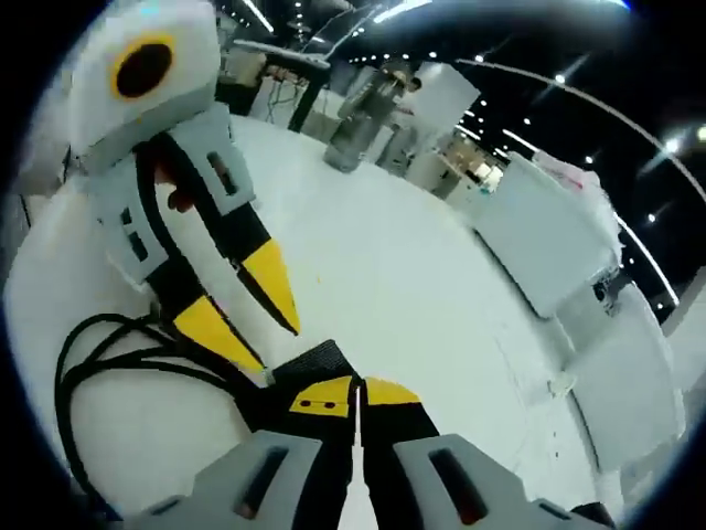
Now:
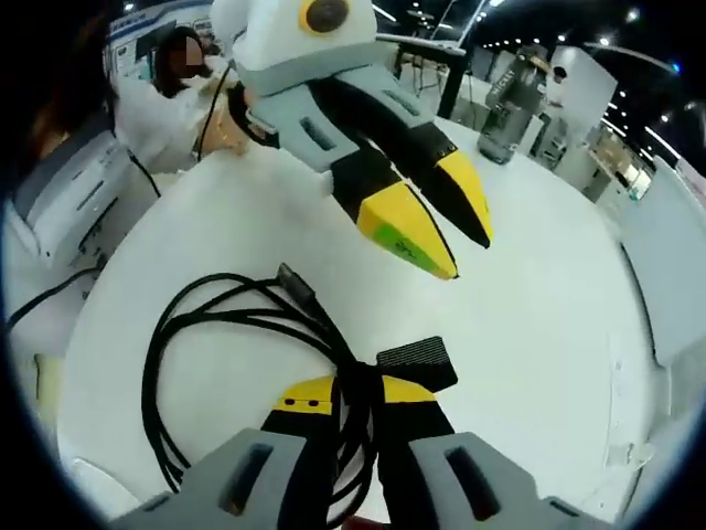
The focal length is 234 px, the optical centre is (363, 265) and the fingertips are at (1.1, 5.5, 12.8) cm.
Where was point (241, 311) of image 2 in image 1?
[131, 355]
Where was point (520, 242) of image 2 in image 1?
[374, 243]
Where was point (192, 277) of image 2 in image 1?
[74, 324]
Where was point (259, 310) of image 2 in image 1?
[147, 351]
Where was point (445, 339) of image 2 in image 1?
[336, 341]
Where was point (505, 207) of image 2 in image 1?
[353, 213]
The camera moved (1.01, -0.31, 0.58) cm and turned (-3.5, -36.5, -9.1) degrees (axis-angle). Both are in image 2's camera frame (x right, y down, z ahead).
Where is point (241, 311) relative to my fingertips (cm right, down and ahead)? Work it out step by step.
In image 1: (131, 355)
Lens distortion: too large to triangulate
Estimated depth ~ 13.4 cm
Right of the camera ~ -7.9 cm
Down from the camera ~ 3.0 cm
From the fingertips = (right, down, depth) - fingertips = (-7.9, 3.0, 13.4) - (1.1, 5.5, 12.8) = (-9.0, -2.5, 0.6) cm
Would the fingertips close on that exact spot? no
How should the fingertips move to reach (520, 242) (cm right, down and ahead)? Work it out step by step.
In image 1: (374, 243)
Lens distortion: too large to triangulate
Estimated depth ~ 22.1 cm
Right of the camera ~ 17.8 cm
Down from the camera ~ -2.6 cm
From the fingertips = (right, down, depth) - fingertips = (17.8, -2.6, 22.1) - (1.1, 5.5, 12.8) = (16.7, -8.1, 9.3) cm
Would the fingertips close on that exact spot? no
